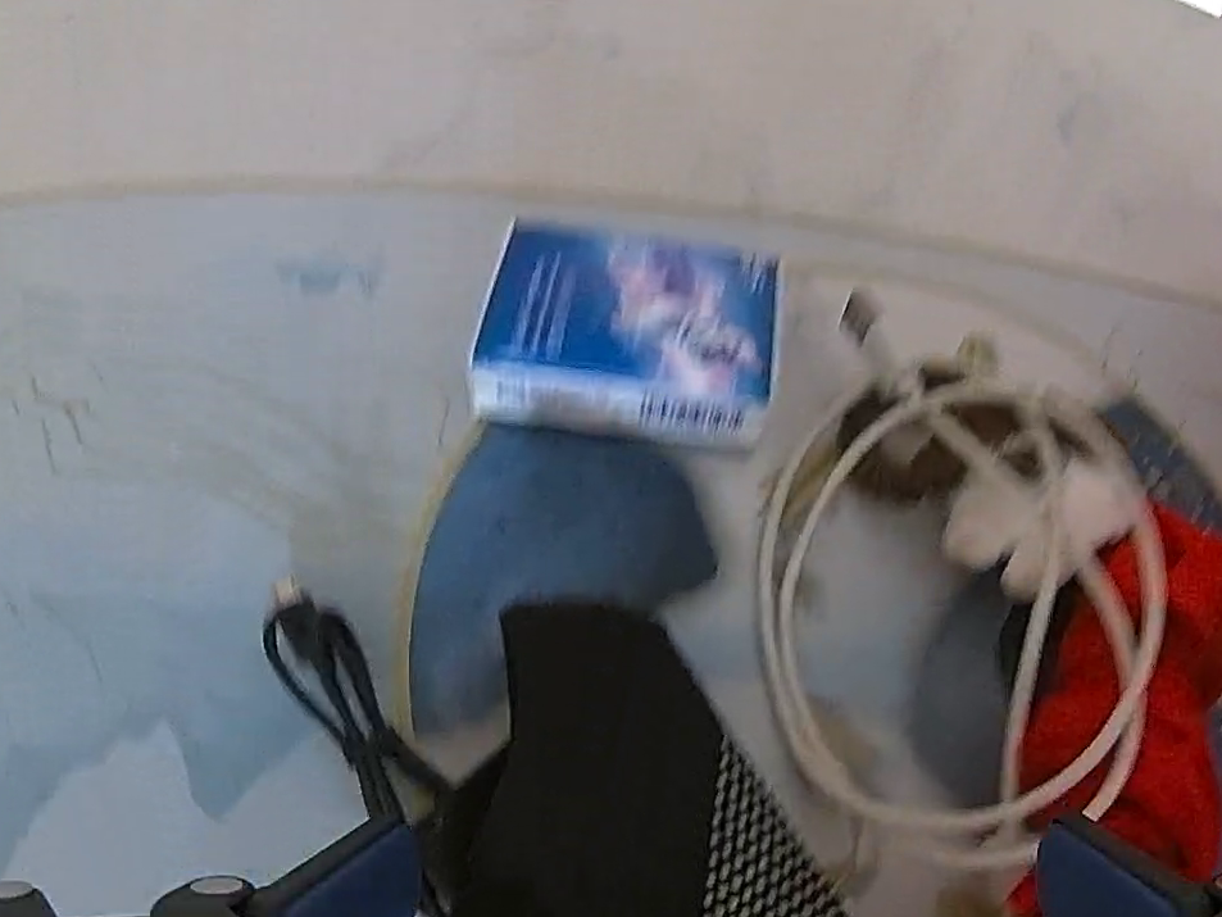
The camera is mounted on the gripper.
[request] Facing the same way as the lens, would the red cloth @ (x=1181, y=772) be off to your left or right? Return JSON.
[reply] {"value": "right"}
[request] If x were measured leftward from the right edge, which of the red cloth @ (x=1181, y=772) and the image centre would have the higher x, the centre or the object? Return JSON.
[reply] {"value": "the centre"}
